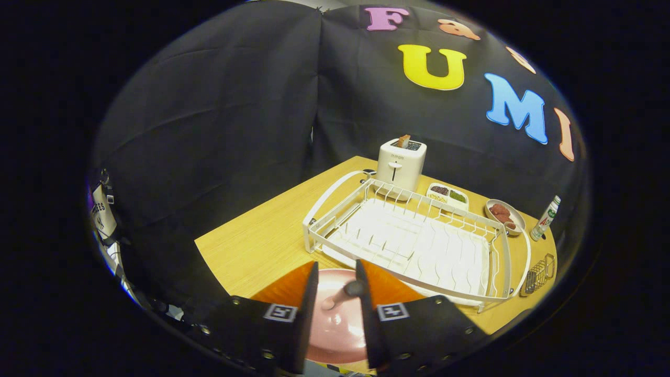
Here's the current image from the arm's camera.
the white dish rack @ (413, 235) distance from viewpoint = 355 millimetres
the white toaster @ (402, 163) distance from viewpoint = 425 millimetres
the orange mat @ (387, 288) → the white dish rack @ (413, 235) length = 297 millimetres
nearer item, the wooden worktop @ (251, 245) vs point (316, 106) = the wooden worktop @ (251, 245)
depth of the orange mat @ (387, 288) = 94 millimetres
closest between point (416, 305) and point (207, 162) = point (416, 305)
